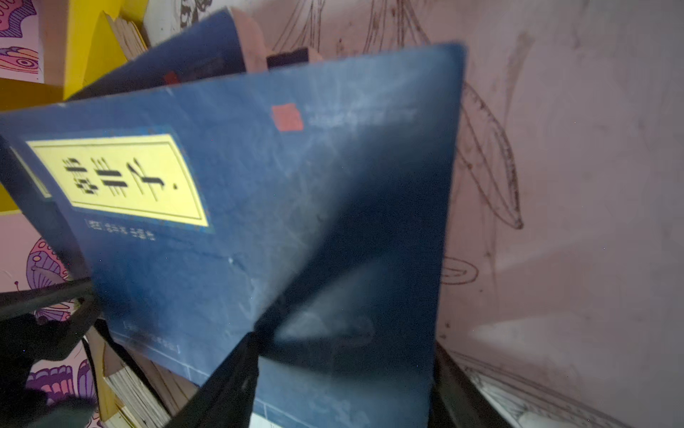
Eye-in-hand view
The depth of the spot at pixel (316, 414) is 9.6 cm.
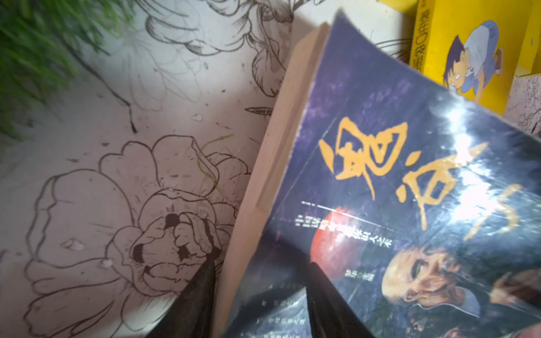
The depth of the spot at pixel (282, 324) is 8.9 cm.
